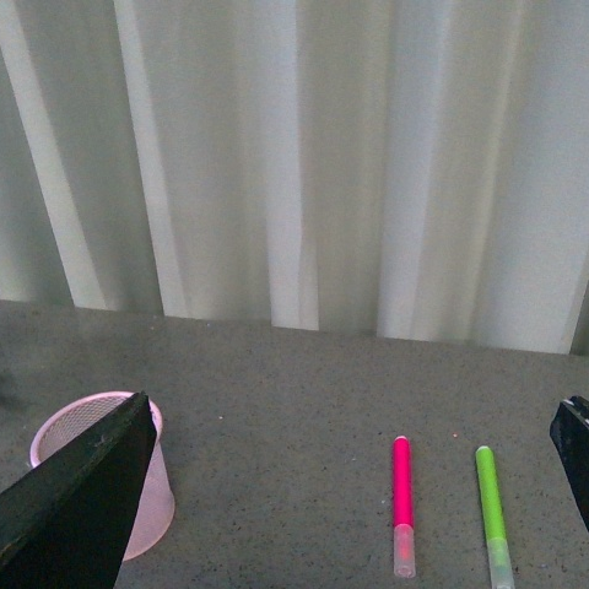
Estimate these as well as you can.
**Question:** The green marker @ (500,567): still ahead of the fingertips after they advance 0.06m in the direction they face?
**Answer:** Yes.

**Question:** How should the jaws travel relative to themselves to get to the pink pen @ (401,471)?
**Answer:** Right: 0.077m, then down: 0.280m, then forward: 0.224m.

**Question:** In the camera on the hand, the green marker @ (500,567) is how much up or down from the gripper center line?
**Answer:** Down: 0.278m.

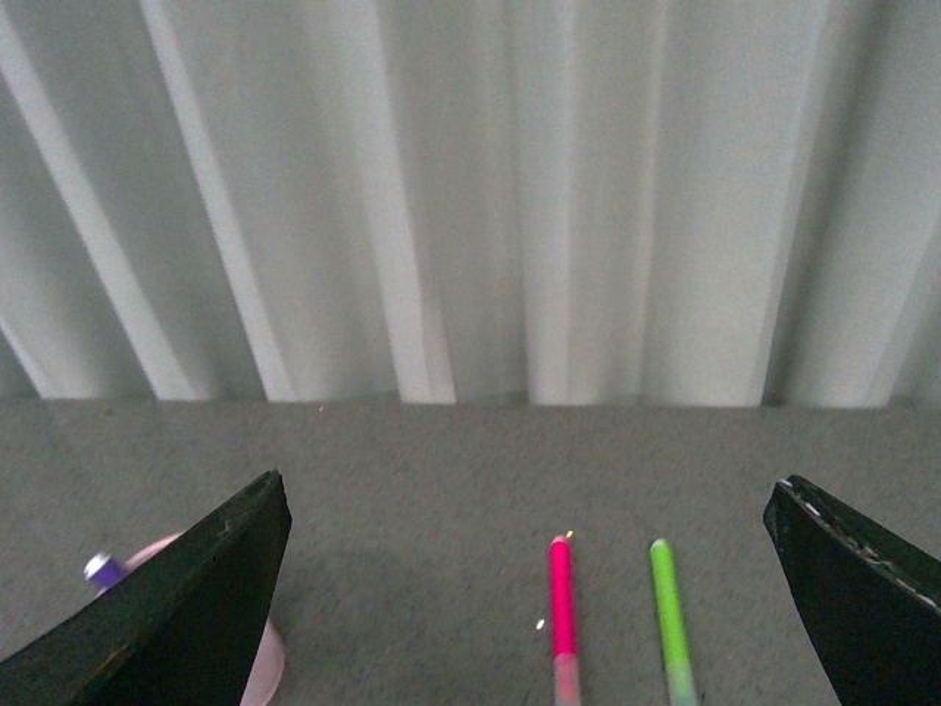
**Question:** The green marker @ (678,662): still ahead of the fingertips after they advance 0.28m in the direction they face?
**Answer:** No.

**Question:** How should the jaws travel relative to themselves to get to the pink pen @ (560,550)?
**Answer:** Right: 0.061m, then down: 0.282m, then forward: 0.240m.

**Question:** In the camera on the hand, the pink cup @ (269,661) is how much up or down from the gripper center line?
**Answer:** Down: 0.290m.

